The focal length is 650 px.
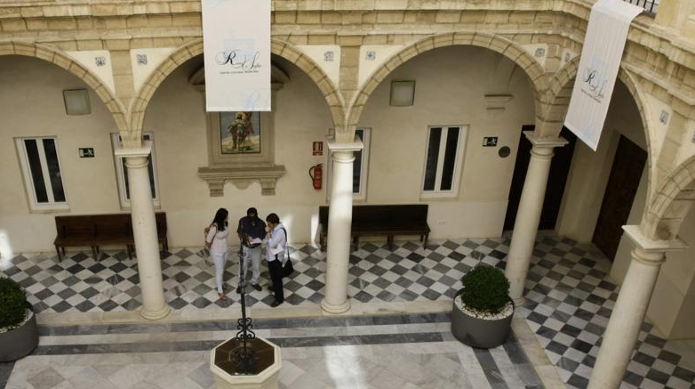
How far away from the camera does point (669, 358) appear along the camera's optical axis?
10864mm

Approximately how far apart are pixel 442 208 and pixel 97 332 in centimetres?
716

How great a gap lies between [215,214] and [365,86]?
4.53 m

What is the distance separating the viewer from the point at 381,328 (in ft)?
36.1

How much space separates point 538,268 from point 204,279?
6438 mm

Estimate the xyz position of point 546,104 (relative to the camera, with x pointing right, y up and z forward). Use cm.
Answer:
(296, 134, 1045)

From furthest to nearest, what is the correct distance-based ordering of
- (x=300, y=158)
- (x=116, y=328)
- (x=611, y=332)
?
(x=300, y=158) → (x=116, y=328) → (x=611, y=332)

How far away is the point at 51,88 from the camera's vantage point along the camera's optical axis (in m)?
11.3

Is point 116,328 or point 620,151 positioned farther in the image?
point 620,151

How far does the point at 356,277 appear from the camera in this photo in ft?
40.8

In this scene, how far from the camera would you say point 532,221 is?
1142cm

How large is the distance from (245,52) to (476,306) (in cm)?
522

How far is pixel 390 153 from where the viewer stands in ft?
42.4

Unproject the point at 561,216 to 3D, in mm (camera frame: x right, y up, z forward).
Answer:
(4410, -487, 14328)

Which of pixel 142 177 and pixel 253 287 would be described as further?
pixel 253 287

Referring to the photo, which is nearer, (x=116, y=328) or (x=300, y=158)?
(x=116, y=328)

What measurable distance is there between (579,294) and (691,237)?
222 cm

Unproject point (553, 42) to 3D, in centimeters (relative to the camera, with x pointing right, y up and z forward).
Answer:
(293, 218, 1004)

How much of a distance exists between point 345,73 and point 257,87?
130 cm

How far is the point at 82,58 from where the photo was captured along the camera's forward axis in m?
8.95

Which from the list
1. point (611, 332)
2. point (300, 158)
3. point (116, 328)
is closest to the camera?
point (611, 332)

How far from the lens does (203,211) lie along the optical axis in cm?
1276

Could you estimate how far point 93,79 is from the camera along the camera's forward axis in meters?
9.12
